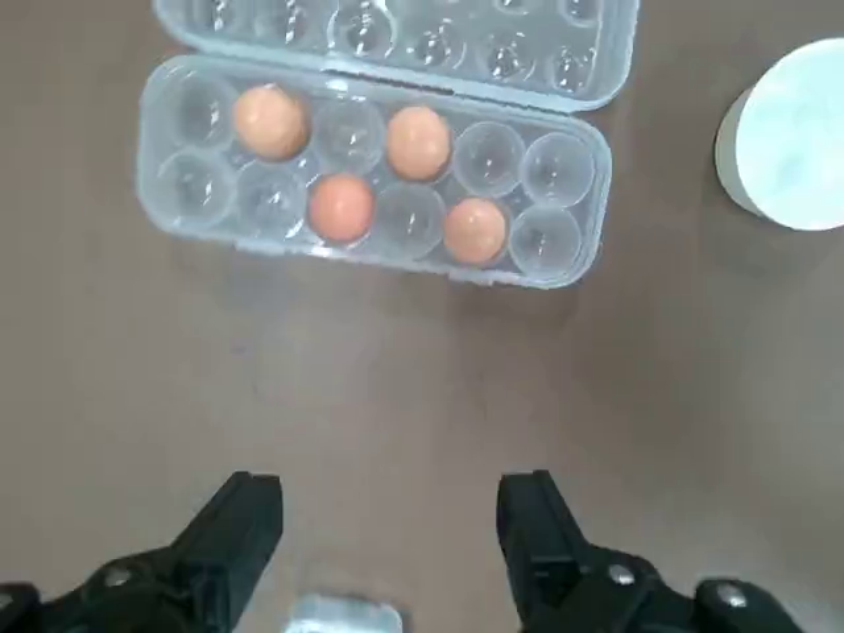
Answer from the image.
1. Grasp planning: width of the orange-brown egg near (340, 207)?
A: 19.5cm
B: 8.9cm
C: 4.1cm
C
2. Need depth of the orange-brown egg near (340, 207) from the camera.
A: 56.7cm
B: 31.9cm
B
